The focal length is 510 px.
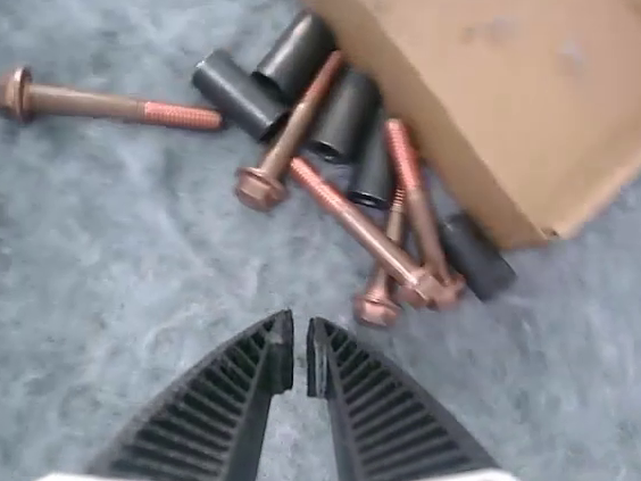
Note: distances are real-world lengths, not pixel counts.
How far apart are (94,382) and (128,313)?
0.026 meters

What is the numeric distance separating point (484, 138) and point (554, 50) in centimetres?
6.1

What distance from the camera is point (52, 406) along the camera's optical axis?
0.179 m

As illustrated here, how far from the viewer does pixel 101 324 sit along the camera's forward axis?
7.31 inches

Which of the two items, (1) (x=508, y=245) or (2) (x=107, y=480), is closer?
(2) (x=107, y=480)

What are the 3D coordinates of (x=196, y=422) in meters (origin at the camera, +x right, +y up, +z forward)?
(-0.022, -0.032, 0.090)

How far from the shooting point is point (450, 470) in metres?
0.081

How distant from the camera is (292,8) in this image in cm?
21.5

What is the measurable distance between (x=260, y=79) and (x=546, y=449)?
19.3 cm

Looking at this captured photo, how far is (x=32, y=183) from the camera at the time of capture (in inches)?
7.35

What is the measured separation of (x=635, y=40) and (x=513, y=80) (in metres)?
0.076

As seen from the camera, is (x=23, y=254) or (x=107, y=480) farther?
(x=23, y=254)

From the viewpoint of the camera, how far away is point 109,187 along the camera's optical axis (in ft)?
0.627

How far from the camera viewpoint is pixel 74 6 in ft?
0.645

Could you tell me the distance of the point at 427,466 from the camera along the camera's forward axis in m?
0.082

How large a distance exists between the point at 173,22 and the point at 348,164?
0.293 feet

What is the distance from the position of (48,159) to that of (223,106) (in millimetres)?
66

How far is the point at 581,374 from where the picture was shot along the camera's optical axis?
0.224 m

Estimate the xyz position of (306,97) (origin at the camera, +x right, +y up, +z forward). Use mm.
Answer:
(-6, 57, 205)

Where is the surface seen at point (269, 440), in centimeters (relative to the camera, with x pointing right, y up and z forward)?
(-1.9, -7.4, 19.1)
